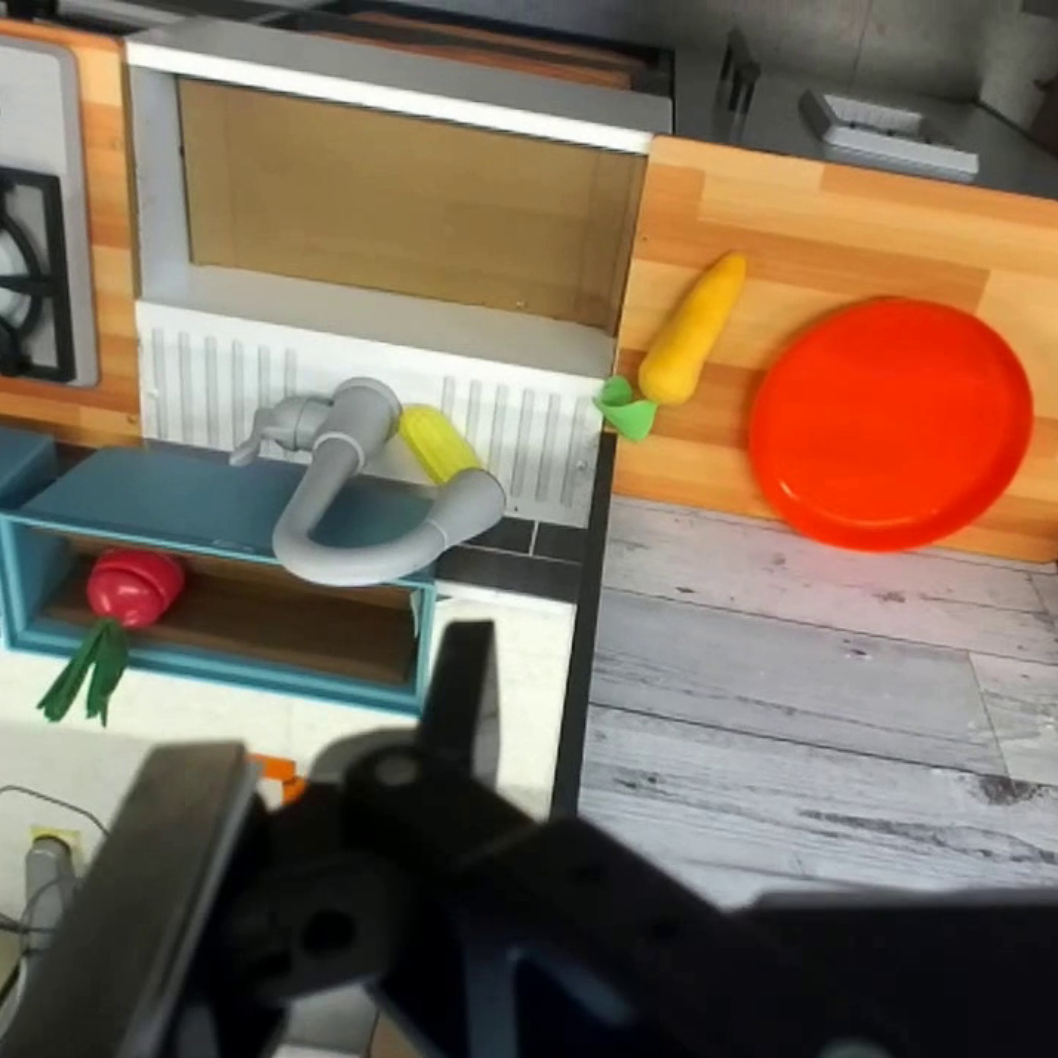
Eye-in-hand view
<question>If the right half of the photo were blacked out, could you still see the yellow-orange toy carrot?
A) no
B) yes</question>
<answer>A)</answer>
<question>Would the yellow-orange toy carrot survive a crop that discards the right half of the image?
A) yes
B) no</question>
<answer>B)</answer>
